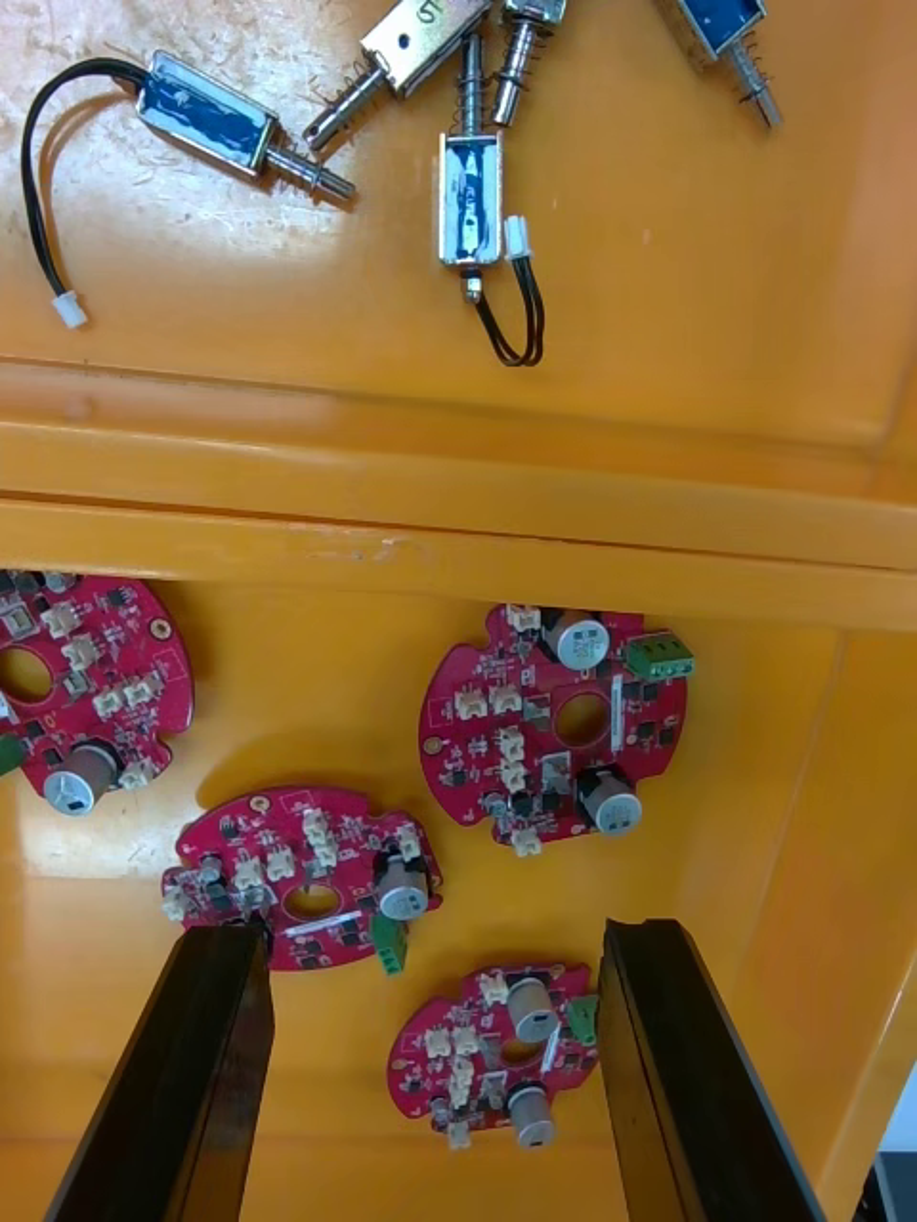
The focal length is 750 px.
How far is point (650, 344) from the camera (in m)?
0.212
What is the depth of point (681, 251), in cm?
20.4
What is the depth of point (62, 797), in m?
0.221
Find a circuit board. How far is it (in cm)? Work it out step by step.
Location: (268, 854)
Endpoints: (163, 879), (440, 879)
Size in pixels = 440 - 163 = 277 px
Real size ≈ 9.4 cm
Depth = focal length · real size / size in pixels = 750 · 9.4 / 277 = 25.5 cm
